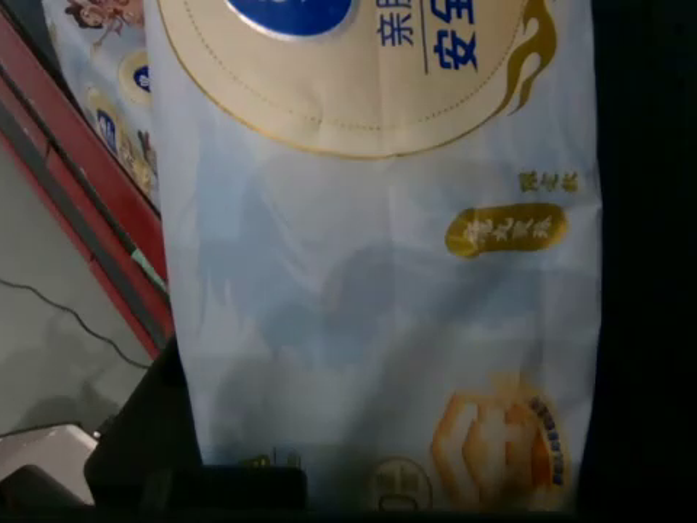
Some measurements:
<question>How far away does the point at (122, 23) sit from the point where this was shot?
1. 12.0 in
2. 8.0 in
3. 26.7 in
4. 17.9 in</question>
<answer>1.</answer>
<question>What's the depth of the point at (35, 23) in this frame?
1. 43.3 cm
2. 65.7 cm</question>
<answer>1.</answer>
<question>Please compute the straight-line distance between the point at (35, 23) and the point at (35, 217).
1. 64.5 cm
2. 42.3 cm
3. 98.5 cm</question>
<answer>3.</answer>
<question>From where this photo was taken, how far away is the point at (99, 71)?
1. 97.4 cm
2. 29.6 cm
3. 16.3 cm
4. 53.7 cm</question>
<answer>2.</answer>
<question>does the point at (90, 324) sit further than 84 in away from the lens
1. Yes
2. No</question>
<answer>2.</answer>
